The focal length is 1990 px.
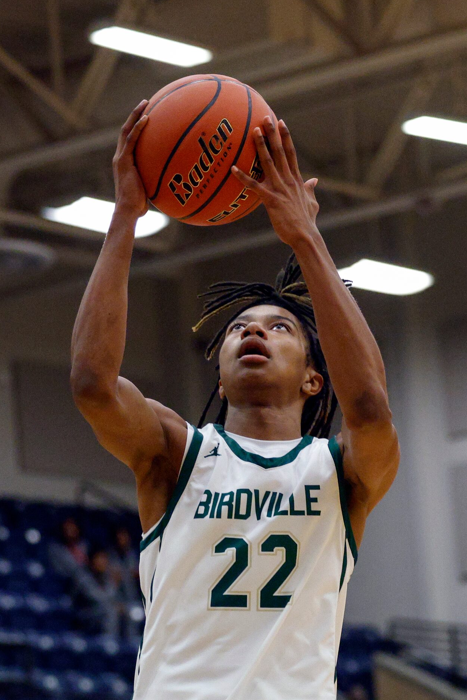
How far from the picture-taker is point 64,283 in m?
25.9

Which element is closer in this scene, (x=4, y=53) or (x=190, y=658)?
(x=190, y=658)

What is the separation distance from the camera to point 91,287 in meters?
4.87

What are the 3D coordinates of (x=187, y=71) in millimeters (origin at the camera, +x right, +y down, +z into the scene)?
(-418, -2556, 18264)

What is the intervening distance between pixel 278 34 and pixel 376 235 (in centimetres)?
731

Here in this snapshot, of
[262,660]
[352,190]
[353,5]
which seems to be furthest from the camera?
[352,190]

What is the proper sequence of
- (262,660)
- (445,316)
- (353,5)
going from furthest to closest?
(445,316)
(353,5)
(262,660)

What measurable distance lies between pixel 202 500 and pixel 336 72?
11965mm

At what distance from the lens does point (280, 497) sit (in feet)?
16.4

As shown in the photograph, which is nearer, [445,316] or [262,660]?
[262,660]

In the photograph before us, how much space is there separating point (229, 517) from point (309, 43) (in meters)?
12.6

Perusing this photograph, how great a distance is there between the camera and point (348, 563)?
16.7ft

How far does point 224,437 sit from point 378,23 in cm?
1194

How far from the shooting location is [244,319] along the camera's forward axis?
5783 mm

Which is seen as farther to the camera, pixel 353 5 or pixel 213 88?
pixel 353 5

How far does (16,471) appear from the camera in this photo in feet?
84.6

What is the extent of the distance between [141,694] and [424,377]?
20.3 m

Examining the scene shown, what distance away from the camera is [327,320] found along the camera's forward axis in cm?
476

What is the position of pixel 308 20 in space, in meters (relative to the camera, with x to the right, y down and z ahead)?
(0.64, -2.84, 17.14)

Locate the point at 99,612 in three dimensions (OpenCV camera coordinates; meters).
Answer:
(-1.39, 2.73, 20.70)

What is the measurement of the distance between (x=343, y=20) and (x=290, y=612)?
12.6 m

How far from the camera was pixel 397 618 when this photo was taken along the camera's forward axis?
81.3 ft

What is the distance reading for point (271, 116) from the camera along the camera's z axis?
537 centimetres
